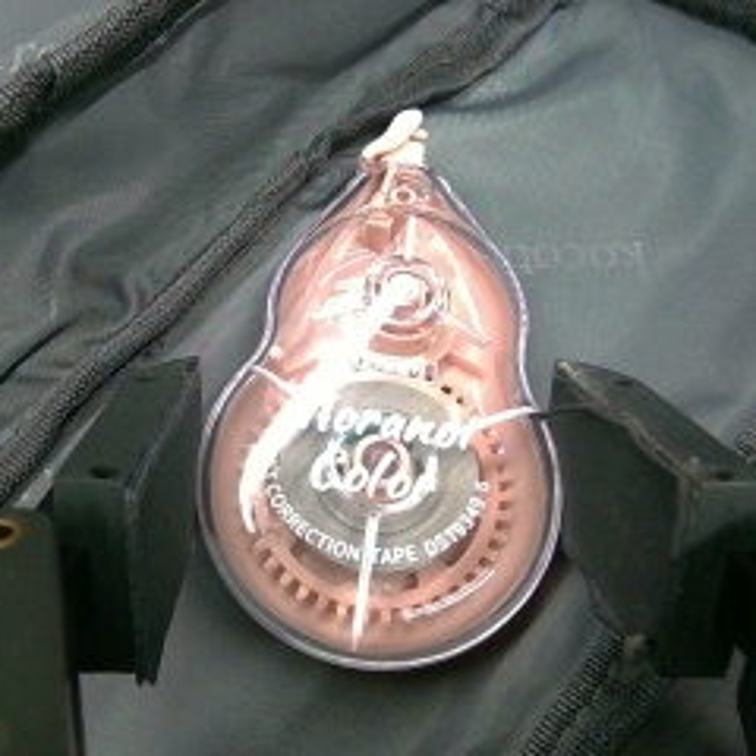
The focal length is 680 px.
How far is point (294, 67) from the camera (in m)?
0.13
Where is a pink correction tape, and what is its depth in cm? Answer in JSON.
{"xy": [379, 502], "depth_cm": 8.6}
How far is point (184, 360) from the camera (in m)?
0.10
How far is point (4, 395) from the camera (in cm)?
11.3
